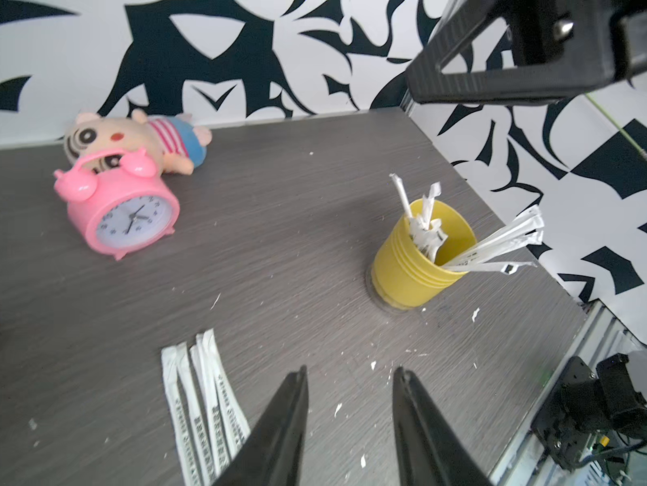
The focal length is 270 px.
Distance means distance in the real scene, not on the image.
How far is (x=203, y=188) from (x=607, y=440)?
771 millimetres

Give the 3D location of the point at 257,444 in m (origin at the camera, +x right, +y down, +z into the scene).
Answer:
(-0.016, 0.046, 0.069)

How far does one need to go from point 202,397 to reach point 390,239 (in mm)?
297

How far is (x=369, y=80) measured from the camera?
0.70m

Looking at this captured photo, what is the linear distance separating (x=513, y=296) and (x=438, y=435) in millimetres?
610

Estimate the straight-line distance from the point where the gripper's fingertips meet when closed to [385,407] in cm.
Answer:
33.2

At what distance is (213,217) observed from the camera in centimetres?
45.8

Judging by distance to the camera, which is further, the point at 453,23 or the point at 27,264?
the point at 27,264

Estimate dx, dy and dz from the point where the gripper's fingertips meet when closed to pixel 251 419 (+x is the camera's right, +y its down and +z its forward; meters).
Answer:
(-0.091, 0.146, 0.238)

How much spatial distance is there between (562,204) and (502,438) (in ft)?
1.73

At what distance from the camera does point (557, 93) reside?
3.98 inches

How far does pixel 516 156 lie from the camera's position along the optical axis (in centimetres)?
66.3

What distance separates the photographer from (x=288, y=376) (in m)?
0.09

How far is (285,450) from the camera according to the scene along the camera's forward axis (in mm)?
73

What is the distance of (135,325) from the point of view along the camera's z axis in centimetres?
35.5

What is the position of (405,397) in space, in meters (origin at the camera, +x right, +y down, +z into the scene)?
(0.025, 0.042, 0.079)

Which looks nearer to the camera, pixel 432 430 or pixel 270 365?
pixel 432 430

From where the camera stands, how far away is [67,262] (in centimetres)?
37.1

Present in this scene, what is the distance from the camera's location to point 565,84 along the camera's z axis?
0.320 ft

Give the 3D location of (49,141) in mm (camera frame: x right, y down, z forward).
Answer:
(-426, -149, 457)

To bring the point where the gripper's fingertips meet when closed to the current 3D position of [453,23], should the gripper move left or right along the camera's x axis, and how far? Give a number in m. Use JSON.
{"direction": "right", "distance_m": 0.052}

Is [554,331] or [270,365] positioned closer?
[270,365]

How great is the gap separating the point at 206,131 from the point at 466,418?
0.58 metres

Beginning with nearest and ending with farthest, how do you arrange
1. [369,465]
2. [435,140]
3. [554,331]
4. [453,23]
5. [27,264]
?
[453,23]
[369,465]
[27,264]
[554,331]
[435,140]

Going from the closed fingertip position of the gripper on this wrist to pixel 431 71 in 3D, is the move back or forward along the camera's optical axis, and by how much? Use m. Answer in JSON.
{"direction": "forward", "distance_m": 0.031}

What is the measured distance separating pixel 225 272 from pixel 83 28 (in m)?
0.37

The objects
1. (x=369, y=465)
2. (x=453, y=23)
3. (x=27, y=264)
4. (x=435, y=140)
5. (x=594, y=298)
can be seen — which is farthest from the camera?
(x=435, y=140)
